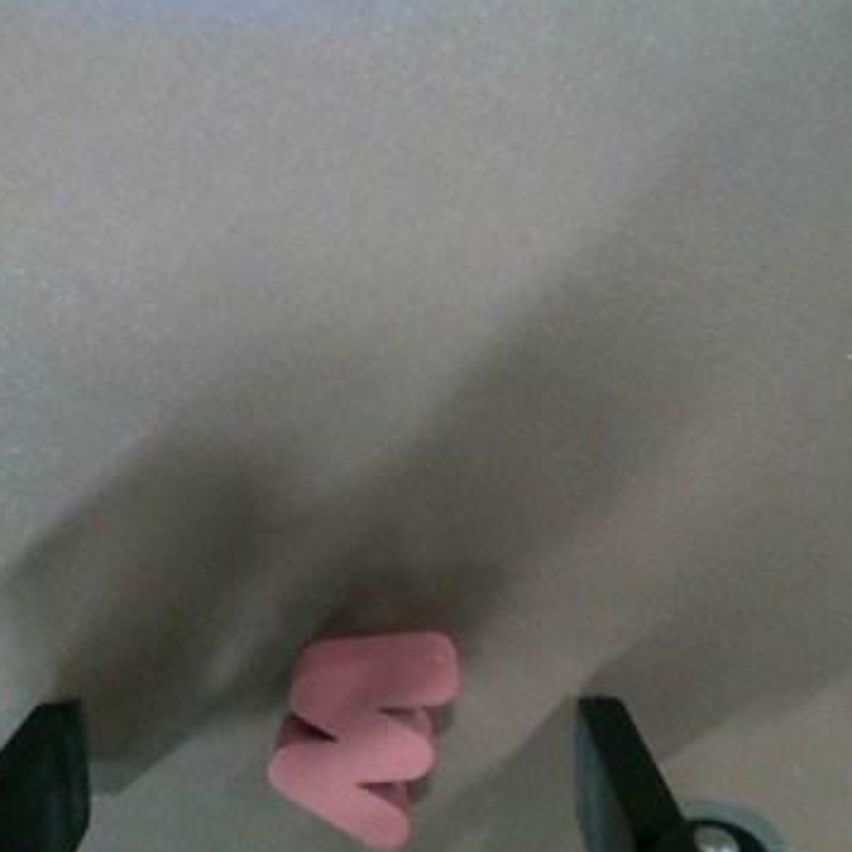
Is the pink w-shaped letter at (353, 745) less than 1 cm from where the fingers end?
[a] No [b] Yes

a

